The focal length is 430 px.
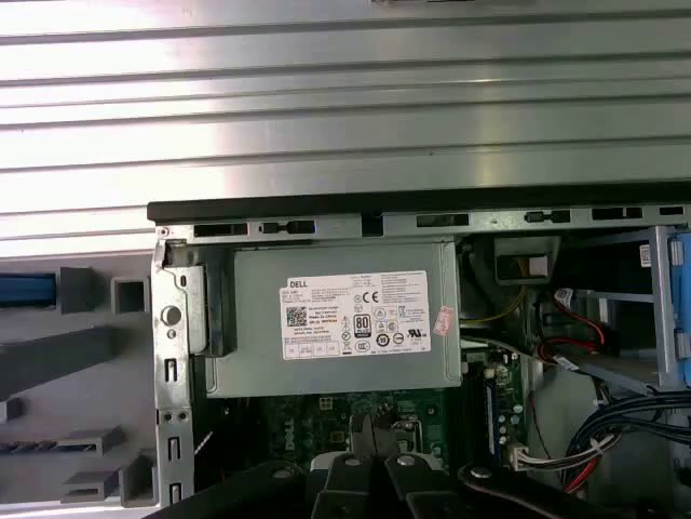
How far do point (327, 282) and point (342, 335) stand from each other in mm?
29

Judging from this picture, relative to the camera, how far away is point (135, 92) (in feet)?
1.250

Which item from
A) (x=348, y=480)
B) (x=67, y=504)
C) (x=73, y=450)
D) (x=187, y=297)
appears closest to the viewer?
(x=348, y=480)

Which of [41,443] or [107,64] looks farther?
[107,64]

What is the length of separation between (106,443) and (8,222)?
0.702 ft

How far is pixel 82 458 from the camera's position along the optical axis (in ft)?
1.189

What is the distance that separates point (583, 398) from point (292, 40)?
0.413 m

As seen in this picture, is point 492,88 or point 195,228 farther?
point 492,88

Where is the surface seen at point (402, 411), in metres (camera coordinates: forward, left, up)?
(0.361, -0.048, -0.124)

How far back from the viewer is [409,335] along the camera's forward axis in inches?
8.78

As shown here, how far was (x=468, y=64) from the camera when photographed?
15.21 inches

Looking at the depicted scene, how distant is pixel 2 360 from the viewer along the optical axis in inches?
9.48

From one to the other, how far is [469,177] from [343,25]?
0.179 metres

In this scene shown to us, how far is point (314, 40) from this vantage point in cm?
38.4

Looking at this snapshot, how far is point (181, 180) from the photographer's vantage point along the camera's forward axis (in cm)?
38.0

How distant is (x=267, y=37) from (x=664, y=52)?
1.192 feet

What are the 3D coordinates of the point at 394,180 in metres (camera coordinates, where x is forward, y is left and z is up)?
(0.383, -0.044, 0.075)

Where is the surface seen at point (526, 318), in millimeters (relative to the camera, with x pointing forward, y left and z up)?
(370, -157, -47)

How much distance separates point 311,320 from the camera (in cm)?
22.2

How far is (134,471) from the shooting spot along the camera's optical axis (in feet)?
1.109

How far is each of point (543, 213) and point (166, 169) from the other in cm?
31.3

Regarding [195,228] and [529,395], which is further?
[529,395]

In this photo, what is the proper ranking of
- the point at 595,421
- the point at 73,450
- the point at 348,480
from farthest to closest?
the point at 73,450, the point at 595,421, the point at 348,480
